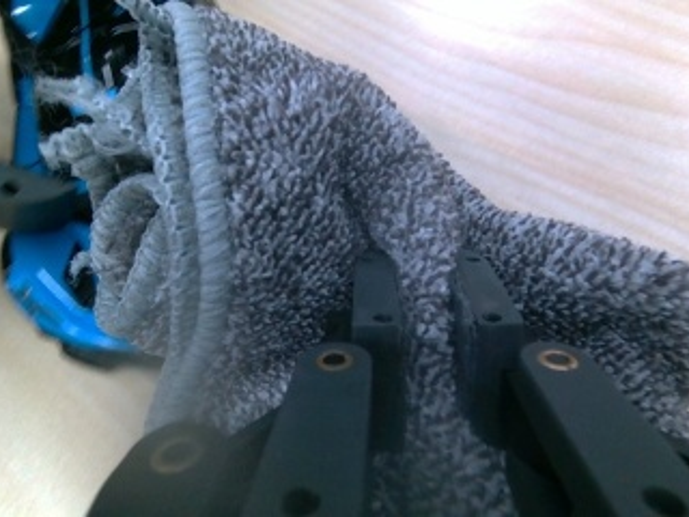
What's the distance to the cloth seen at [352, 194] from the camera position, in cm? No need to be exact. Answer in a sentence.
The cloth seen at [352, 194] appears at a camera distance of 9 centimetres.

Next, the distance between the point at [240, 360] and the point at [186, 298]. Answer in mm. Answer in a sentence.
Going straight from the point at [240, 360] to the point at [186, 298] covers 16 millimetres.

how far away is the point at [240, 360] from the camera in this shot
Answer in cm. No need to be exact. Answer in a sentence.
The distance from the camera to the point at [240, 360] is 9 centimetres.

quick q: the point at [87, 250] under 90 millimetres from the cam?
No.

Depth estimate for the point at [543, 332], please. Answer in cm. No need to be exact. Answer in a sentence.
From the lens, the point at [543, 332] is about 9 centimetres away.

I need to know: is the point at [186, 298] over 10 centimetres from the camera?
No.

